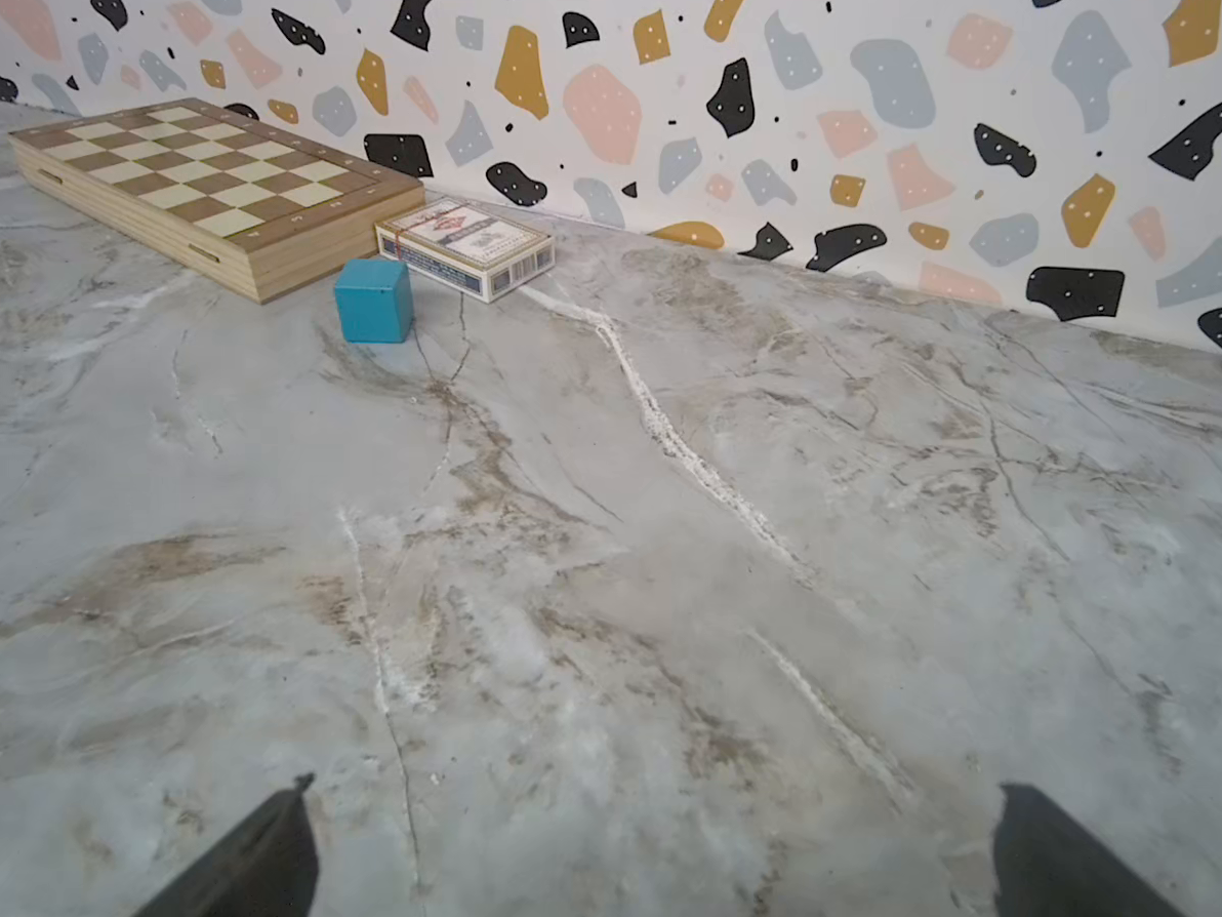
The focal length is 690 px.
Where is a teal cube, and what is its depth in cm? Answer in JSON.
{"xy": [374, 284], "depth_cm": 33.4}
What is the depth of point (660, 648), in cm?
22.8
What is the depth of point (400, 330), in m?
0.347
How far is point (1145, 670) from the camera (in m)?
0.236
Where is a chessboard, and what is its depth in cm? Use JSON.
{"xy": [251, 202], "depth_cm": 38.7}
